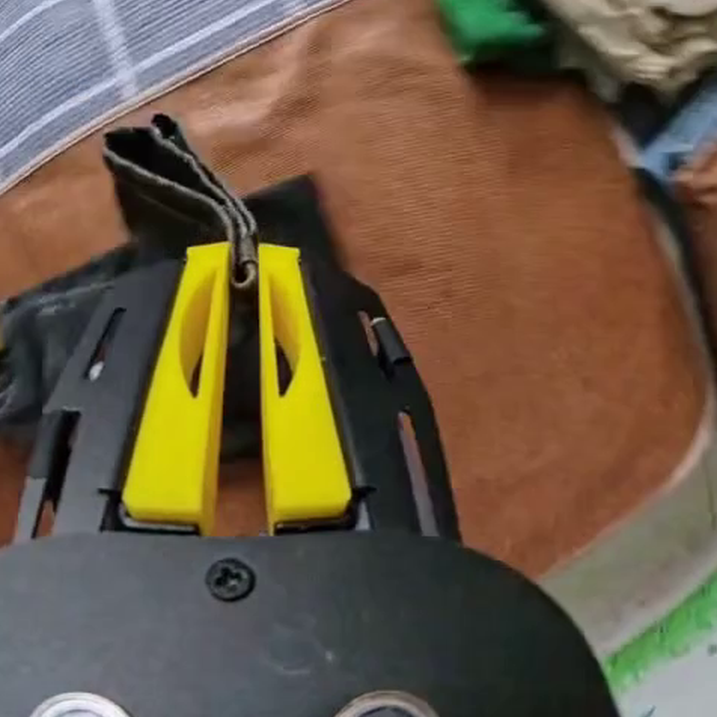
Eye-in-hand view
Depth to pixel (586, 229), please.
(A) 18.4 cm
(B) 12.5 cm
(C) 39.7 cm
(D) 27.0 cm
Answer: C
How far does the camera sit from pixel (12, 131)?
(A) 61.0 cm
(B) 33.9 cm
Answer: B
Estimate, in the real 3D scene, the distance from pixel (95, 259) to pixel (437, 39).
(A) 68.3 cm
(B) 26.1 cm
(C) 42.2 cm
(D) 110.5 cm
Answer: C
depth from camera for pixel (79, 142)
(A) 35.2 cm
(B) 75.7 cm
(C) 162.9 cm
Answer: A
Is it more than 50 cm from the camera to pixel (499, 216)?
(A) No
(B) Yes
Answer: A
Depth reading at pixel (437, 39)?
(A) 54.7 cm
(B) 35.4 cm
(C) 130.9 cm
(D) 84.6 cm
Answer: B
If I drew a straight line from pixel (407, 17) to pixel (12, 131), how long would it be?
(A) 48.8 cm
(B) 17.7 cm
(C) 29.4 cm
Answer: A
What's the camera's distance to pixel (95, 259)?
(A) 110.3 cm
(B) 62.7 cm
(C) 35.7 cm
(D) 20.3 cm
Answer: C
